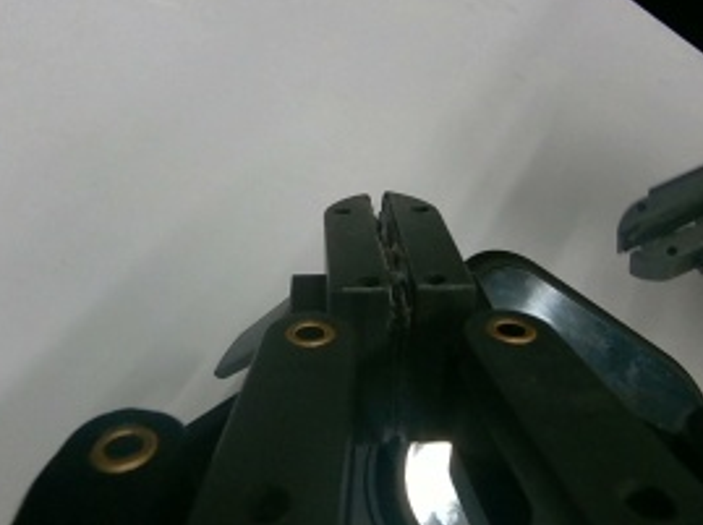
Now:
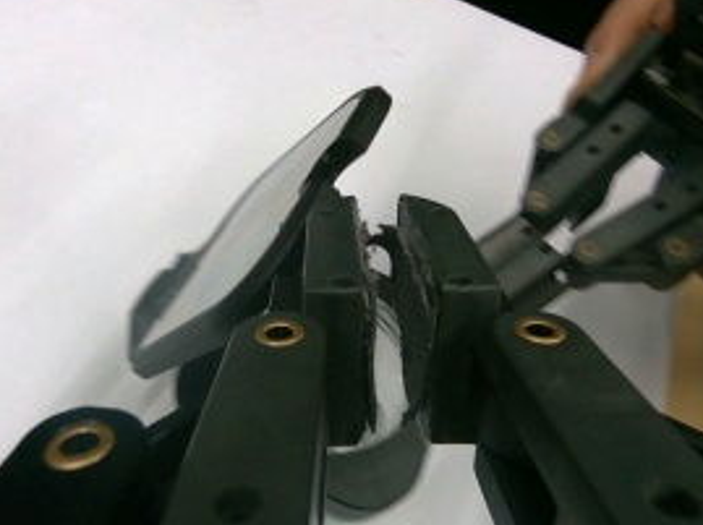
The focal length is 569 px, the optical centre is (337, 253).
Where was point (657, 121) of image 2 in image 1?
moved
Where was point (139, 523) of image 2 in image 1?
on the gripper
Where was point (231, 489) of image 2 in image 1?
on the gripper
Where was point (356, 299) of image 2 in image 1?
on the gripper
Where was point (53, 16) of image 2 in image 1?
out of view
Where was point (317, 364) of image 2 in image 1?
on the gripper
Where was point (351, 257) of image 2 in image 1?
on the gripper
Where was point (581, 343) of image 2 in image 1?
on the gripper
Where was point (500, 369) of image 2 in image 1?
on the gripper
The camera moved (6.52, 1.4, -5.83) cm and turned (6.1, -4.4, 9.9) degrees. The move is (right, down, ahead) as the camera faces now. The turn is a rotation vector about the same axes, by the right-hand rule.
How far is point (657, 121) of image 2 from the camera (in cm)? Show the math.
Same point in image 1: it moved, so can't triangulate
Estimated depth ≈ 17.6 cm
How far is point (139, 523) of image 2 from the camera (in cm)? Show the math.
Same point in image 1: it moves with the camera, so can't triangulate
Estimated depth ≈ 5.7 cm
